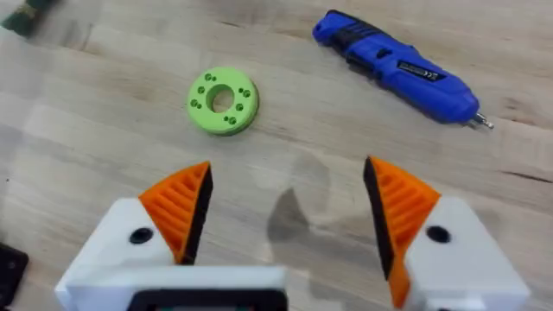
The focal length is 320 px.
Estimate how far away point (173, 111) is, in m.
0.431
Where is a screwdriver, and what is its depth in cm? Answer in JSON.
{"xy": [389, 60], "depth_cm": 35.8}
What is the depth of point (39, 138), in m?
0.454
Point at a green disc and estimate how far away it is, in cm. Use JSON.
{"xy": [219, 79], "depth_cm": 40.8}
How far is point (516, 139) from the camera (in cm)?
36.0
